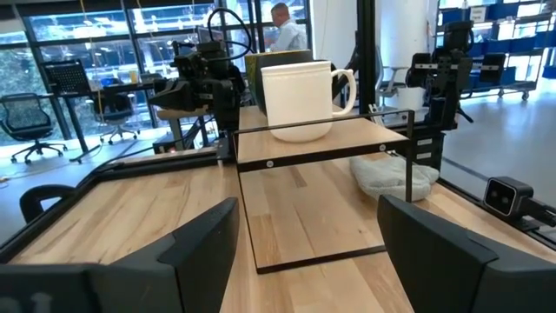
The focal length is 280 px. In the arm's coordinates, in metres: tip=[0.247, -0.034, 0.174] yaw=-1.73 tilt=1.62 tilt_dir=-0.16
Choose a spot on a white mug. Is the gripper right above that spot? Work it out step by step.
White mug: pixel (296, 83)
Going straight down, the gripper lands: below the image
Gap right in the image ≈ 0.010 m
Gap up in the image ≈ 0.244 m
Image right, in the arm's axes = (cos(yaw), sin(yaw)) = (cos(-1.73), sin(-1.73)) = (-0.159, -0.987)
Image up, in the arm's axes = (-sin(yaw), cos(yaw)) = (0.987, -0.159)
Move = gap right * image right + gap up * image up = 0.010 * (-0.159, -0.987) + 0.244 * (0.987, -0.159) = (0.239, -0.049) m
Goal = tip + move = (0.247, -0.034) + (0.239, -0.049) = (0.486, -0.083) m
Length of the move = sqrt(0.239^2 + (-0.049)^2) = 0.244 m
Lined up (within 0.02 m)? 0.244 >= 0.02, so no
